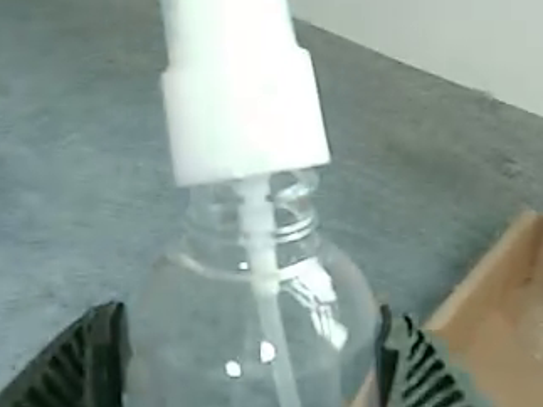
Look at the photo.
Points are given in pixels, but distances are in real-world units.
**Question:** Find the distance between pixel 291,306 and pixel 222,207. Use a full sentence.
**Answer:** Measured point to point, pixel 291,306 and pixel 222,207 are 1.9 cm apart.

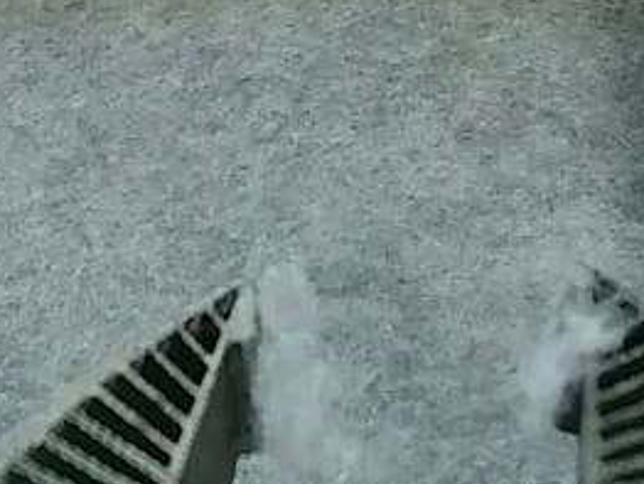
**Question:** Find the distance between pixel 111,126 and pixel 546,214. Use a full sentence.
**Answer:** Measured point to point, pixel 111,126 and pixel 546,214 are 12.6 cm apart.

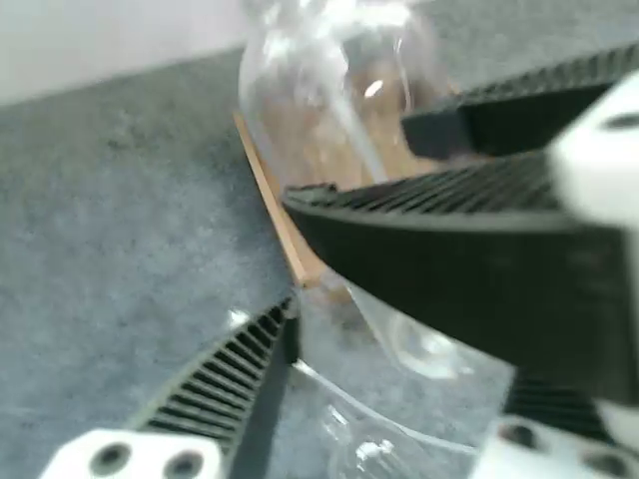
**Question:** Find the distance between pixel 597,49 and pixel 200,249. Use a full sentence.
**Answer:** Measured point to point, pixel 597,49 and pixel 200,249 are 37.3 cm apart.

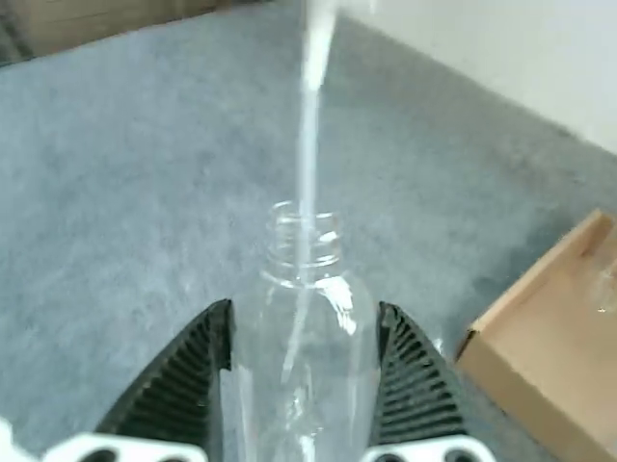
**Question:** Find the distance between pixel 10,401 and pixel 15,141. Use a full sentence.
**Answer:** Measured point to point, pixel 10,401 and pixel 15,141 are 25.8 cm apart.

